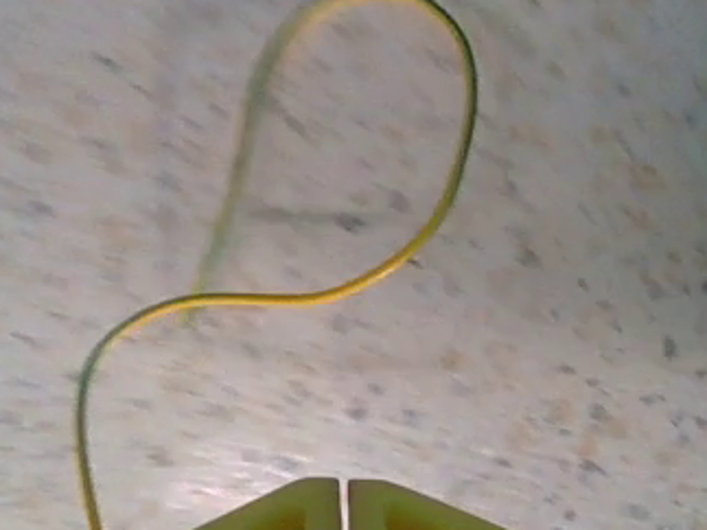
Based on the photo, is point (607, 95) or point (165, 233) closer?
point (607, 95)

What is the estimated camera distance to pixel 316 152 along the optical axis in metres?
0.15

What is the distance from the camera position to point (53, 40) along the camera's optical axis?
0.564 ft

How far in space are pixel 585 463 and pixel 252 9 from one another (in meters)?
0.10

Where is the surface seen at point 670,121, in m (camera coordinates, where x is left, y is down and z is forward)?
(-0.049, -0.022, 0.132)

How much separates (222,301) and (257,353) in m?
0.01

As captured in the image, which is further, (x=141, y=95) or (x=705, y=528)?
(x=141, y=95)

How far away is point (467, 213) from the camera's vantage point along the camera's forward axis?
5.75 inches

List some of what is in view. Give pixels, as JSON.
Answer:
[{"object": "yellow cable", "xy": [460, 121]}]

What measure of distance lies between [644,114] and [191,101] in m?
0.08

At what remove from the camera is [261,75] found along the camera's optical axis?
156 millimetres

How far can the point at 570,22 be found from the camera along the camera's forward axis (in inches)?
5.33

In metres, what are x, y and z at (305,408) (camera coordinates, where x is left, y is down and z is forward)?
(0.009, 0.027, 0.163)

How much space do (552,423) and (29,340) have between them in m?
0.11

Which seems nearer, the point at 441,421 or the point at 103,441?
the point at 441,421

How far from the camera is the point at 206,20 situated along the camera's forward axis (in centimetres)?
15.9

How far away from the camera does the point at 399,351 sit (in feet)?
0.51

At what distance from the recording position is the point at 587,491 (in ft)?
0.48
